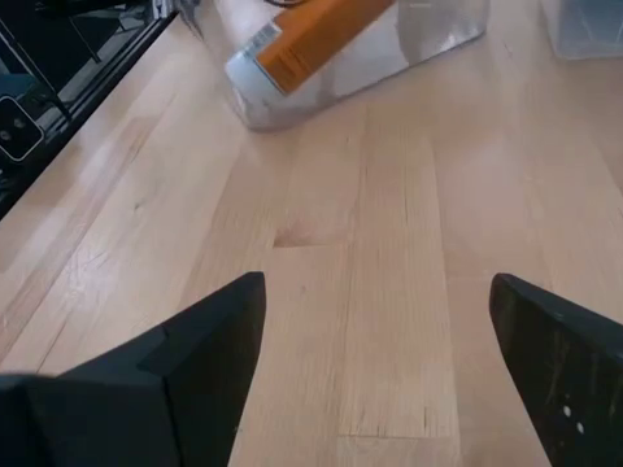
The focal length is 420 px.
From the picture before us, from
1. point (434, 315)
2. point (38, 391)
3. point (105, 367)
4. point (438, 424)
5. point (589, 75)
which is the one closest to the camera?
point (38, 391)

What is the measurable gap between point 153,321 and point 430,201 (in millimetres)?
166

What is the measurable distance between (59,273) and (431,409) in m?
0.244

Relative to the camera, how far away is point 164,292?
0.791ft

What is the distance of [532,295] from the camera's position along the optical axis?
8.8 centimetres

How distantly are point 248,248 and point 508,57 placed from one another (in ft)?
0.843

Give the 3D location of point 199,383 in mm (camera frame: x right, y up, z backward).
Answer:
(-18, -25, -70)

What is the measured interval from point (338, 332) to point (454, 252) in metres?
0.072

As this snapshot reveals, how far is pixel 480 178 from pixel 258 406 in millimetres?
173

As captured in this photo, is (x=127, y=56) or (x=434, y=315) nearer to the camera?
(x=434, y=315)

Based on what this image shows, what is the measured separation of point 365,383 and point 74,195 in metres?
0.276

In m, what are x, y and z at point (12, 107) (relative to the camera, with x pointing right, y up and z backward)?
(-0.251, 0.107, -0.368)

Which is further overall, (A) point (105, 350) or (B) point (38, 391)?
(A) point (105, 350)

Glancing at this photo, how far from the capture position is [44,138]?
15.42 inches

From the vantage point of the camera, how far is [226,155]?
32.4 centimetres

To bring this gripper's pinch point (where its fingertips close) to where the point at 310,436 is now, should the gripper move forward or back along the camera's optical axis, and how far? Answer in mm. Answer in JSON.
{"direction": "forward", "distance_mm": 59}

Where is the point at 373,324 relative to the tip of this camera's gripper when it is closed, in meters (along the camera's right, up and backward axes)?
(0.012, -0.024, -0.086)

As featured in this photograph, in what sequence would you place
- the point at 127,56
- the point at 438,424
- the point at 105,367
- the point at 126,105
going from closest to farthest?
1. the point at 105,367
2. the point at 438,424
3. the point at 126,105
4. the point at 127,56

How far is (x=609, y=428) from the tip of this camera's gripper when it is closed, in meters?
0.055

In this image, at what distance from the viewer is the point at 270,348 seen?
19.9 centimetres

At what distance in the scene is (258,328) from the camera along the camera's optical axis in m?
0.100

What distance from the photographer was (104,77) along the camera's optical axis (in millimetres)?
483

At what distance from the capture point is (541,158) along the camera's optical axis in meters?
0.242

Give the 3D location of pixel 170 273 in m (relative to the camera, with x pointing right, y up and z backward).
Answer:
(-0.082, -0.023, -0.250)

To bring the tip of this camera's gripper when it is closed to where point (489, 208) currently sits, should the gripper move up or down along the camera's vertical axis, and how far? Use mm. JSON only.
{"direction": "up", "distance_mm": 33}

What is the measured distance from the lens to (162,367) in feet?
0.205
